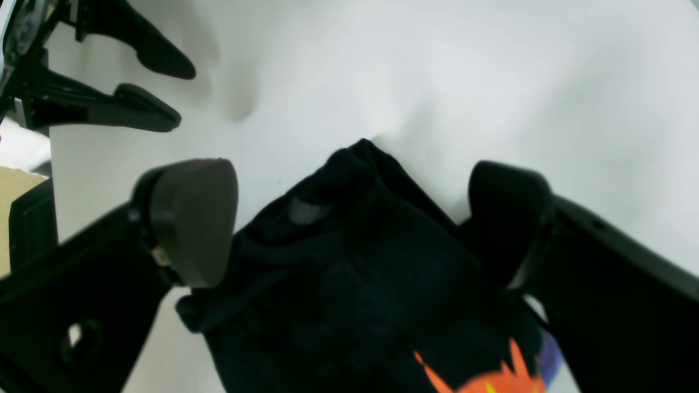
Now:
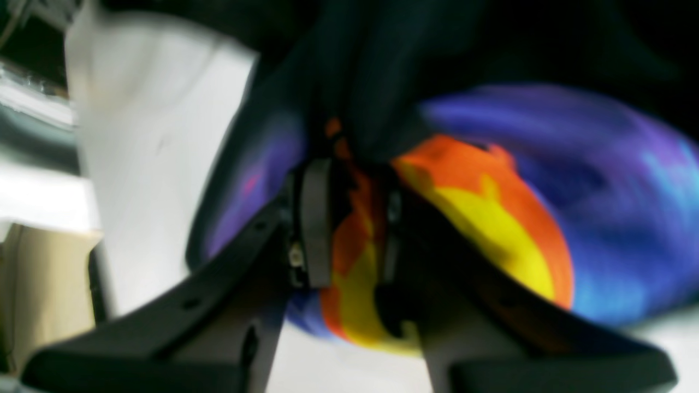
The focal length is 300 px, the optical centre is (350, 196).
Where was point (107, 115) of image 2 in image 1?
[84, 193]
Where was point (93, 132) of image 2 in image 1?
[65, 202]
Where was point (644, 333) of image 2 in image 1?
out of view
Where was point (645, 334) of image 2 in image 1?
out of view
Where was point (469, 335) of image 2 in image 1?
on the gripper
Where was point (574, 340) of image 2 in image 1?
on the gripper
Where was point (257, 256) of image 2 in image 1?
on the gripper
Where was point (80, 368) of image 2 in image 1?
on the gripper
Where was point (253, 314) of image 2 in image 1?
on the gripper
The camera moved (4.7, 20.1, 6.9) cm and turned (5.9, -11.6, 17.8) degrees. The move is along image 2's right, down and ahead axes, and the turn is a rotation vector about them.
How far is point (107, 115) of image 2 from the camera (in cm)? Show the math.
Same point in image 1: (84, 193)
Lens distortion: small
Corrected for the turn = (84, 193) rotated by (-5.9, 11.6, -17.8) degrees = (187, 285)
Shift in y = 285 − 115 = 170 px
Pixels from centre = 285 − 196 = 89 px
Depth = (focal length × move down − pixels from centre × move ahead) ÷ shift = (300 × 20.1 − 89 × 6.9) ÷ 170 = (6030 − 614.1) ÷ 170 = 5415.9 ÷ 170 = 31.9 cm
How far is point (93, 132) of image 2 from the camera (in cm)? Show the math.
Same point in image 1: (65, 202)
Lens distortion: small
Corrected for the turn = (65, 202) rotated by (-5.9, 11.6, -17.8) degrees = (175, 297)
Shift in y = 297 − 132 = 165 px
Pixels from centre = 297 − 196 = 101 px
Depth = (focal length × move down − pixels from centre × move ahead) ÷ shift = (300 × 20.1 − 101 × 6.9) ÷ 165 = (6030 − 696.9) ÷ 165 = 5333.1 ÷ 165 = 32.3 cm
